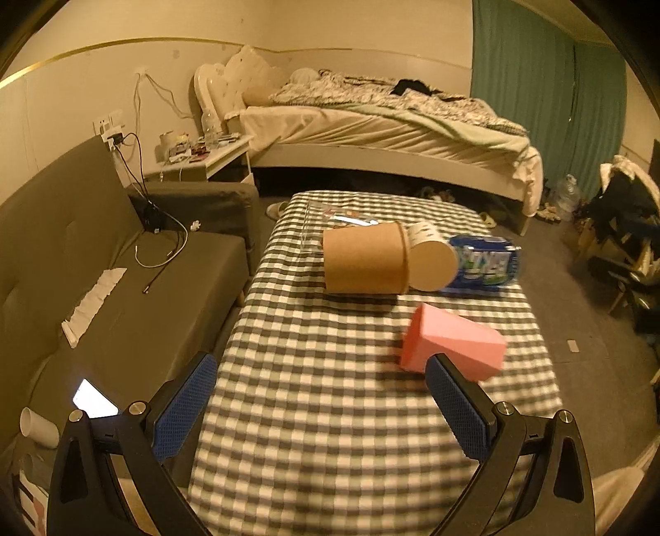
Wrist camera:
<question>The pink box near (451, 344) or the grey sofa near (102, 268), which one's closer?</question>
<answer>The pink box is closest.</answer>
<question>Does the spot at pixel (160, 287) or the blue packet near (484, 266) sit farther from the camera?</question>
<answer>I'd go with the spot at pixel (160, 287).</answer>
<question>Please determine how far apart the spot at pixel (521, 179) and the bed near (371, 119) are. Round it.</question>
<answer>Approximately 96 centimetres.</answer>
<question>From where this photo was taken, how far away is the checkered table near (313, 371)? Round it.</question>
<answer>The camera is 23 centimetres from the checkered table near (313, 371).</answer>
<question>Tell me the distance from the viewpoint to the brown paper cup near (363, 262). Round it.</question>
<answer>Roughly 25 centimetres from the viewpoint.</answer>
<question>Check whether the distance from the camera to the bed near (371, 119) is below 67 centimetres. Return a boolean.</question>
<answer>False</answer>
